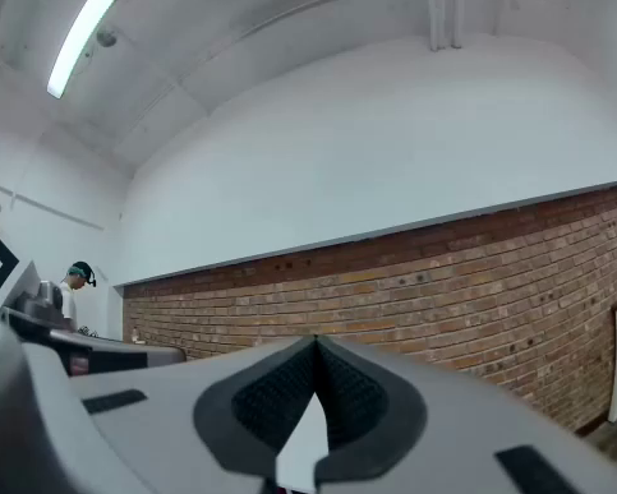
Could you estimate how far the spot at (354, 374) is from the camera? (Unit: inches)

2.6 inches

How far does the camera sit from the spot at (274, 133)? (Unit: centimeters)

123.0 centimeters

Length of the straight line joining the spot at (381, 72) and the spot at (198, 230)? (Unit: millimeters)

1745 millimeters

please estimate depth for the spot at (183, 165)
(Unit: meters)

1.638 meters

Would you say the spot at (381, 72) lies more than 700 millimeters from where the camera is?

yes

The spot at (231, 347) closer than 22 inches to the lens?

no

